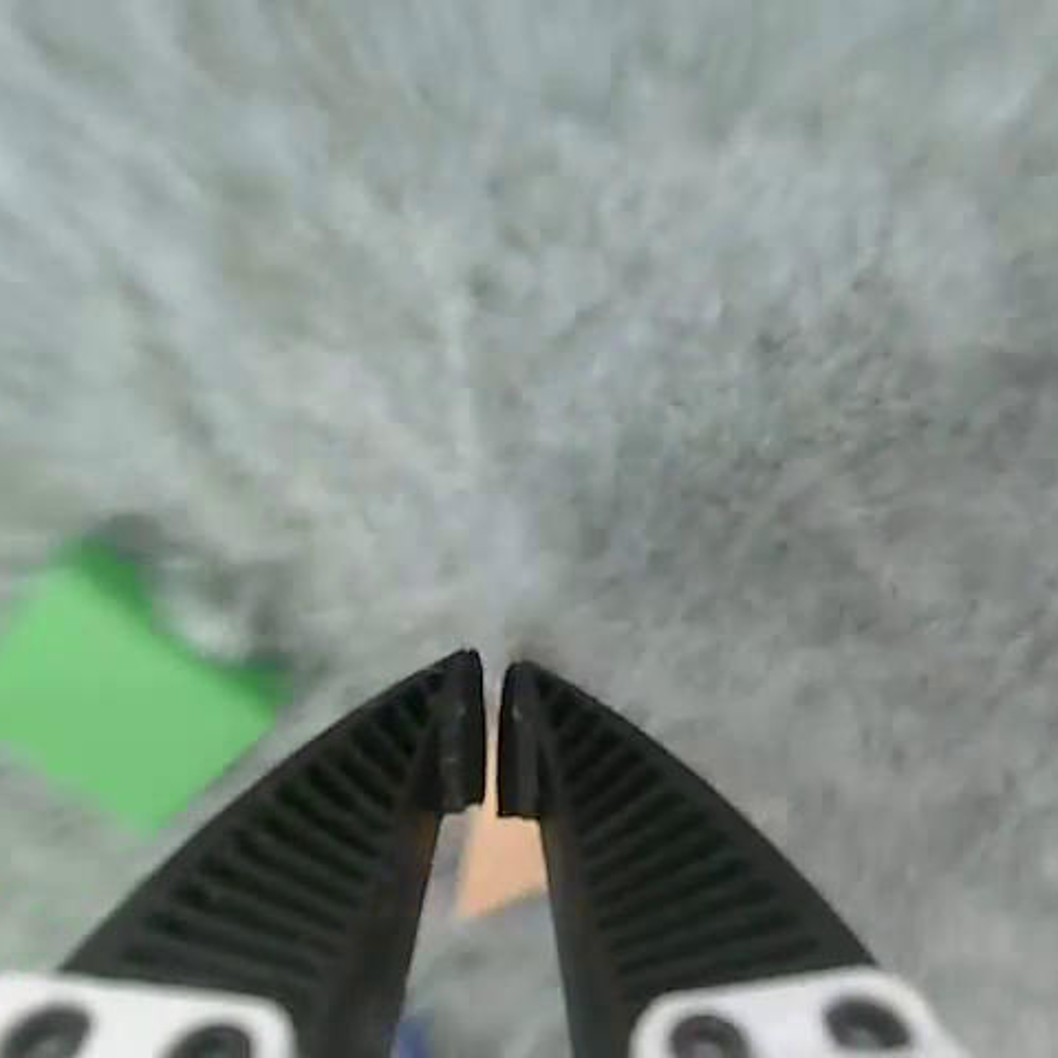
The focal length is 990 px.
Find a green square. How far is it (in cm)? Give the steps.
Location: (102, 695)
Endpoints: (9, 619), (224, 771)
Span in the image = √((224 - 9)² + (771 - 619)²) = 263 px
True span ≈ 3.6 cm
Distance from the camera = focal length × true span / span in the image = 990 × 3.6 / 263 = 13.6 cm
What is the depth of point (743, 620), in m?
0.143
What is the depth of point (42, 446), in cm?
13.1
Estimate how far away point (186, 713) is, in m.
0.141
